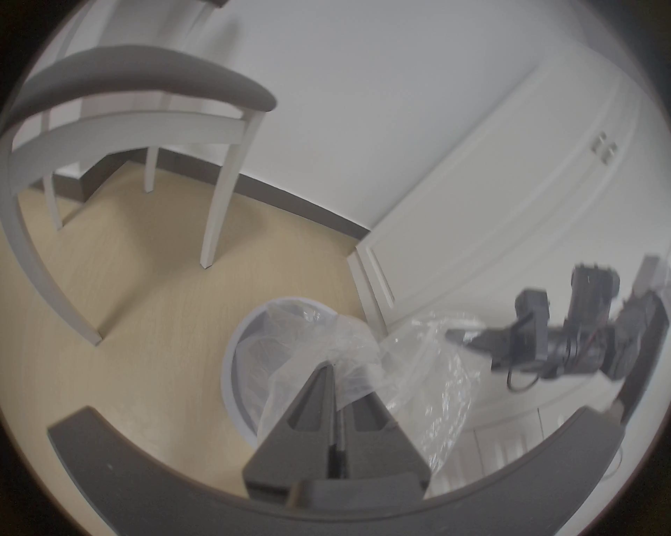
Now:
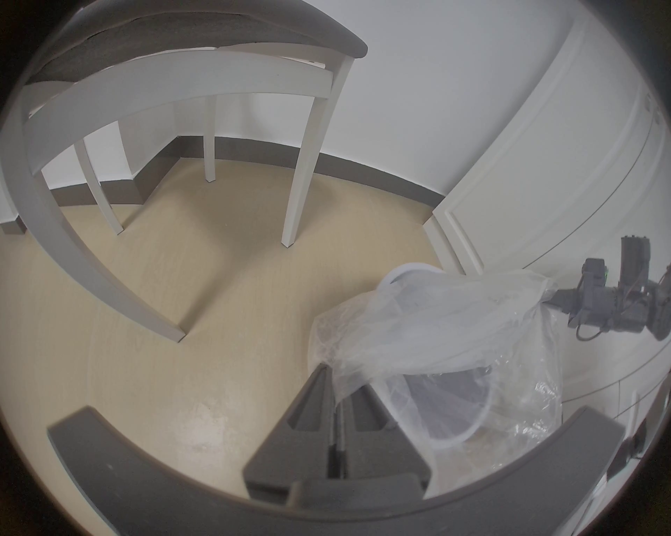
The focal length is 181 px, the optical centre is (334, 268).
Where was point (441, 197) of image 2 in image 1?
[367, 232]
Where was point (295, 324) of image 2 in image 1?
[201, 342]
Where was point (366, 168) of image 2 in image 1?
[299, 200]
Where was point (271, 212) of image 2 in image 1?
[197, 232]
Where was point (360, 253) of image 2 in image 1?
[276, 281]
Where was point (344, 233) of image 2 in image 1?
[264, 260]
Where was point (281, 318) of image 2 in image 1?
[188, 335]
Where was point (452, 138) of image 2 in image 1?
[383, 181]
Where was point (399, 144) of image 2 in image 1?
[333, 182]
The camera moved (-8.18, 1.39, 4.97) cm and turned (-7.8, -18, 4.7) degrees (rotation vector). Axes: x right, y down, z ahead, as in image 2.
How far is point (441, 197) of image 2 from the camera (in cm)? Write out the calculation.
Same point in image 1: (367, 232)
Lens distortion: too large to triangulate
Depth by eye: about 88.7 cm
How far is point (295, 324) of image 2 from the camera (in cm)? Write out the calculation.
Same point in image 1: (201, 342)
Lens distortion: too large to triangulate
Depth by eye: about 37.3 cm
